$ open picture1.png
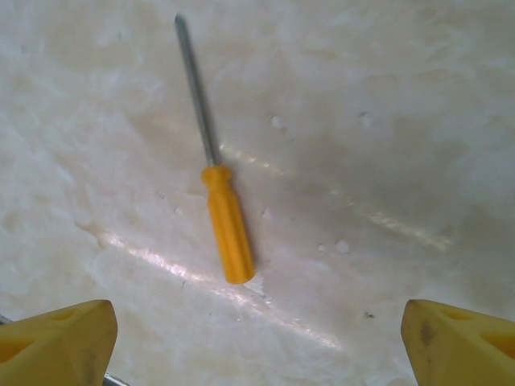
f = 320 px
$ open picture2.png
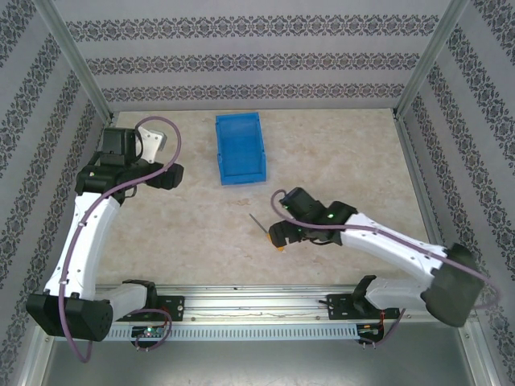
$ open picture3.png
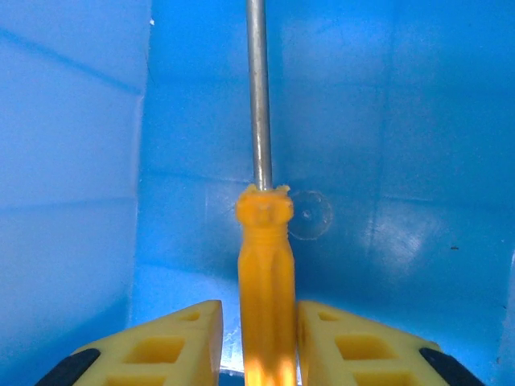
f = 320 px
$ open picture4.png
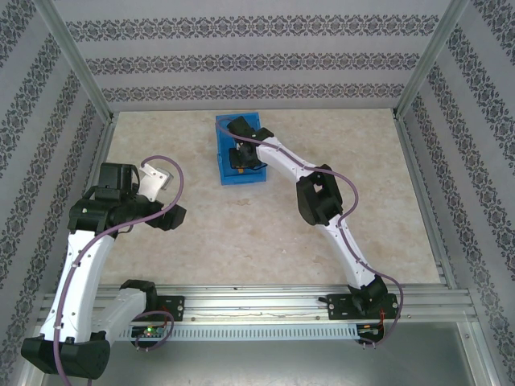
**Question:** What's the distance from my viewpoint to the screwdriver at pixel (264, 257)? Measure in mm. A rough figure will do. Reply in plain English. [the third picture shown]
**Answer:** In camera coordinates, the screwdriver at pixel (264, 257) has a depth of 85 millimetres.

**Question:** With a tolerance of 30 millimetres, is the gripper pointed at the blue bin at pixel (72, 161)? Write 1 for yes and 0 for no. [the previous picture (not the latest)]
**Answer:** 0

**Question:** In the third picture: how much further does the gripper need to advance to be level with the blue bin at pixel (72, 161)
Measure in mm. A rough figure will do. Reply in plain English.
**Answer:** The remaining forward travel before the fingers are even with the blue bin at pixel (72, 161) is 15 millimetres.

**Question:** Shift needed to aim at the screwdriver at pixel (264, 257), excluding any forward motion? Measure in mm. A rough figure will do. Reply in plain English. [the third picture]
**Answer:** Lining the jaws up with the screwdriver at pixel (264, 257) requires a translation of 1 millimetre to the right and 21 millimetres up.

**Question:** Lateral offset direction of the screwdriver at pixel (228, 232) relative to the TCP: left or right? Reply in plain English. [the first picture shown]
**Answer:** The lateral correction needed for the screwdriver at pixel (228, 232) is to the left.

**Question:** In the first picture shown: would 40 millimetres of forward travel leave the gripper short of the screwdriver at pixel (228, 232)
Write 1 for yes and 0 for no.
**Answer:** 1

